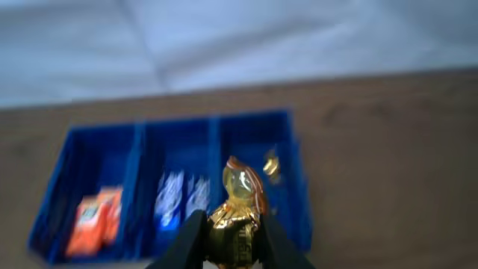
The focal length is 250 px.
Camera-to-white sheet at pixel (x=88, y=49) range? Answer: 14.2 inches
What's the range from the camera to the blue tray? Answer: 13.6 inches
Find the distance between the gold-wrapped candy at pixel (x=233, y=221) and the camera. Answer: 3.2 inches
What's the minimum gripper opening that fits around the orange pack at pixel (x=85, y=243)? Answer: 1.5 inches
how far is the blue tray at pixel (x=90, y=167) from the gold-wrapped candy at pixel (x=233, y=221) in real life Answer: 13.2 inches
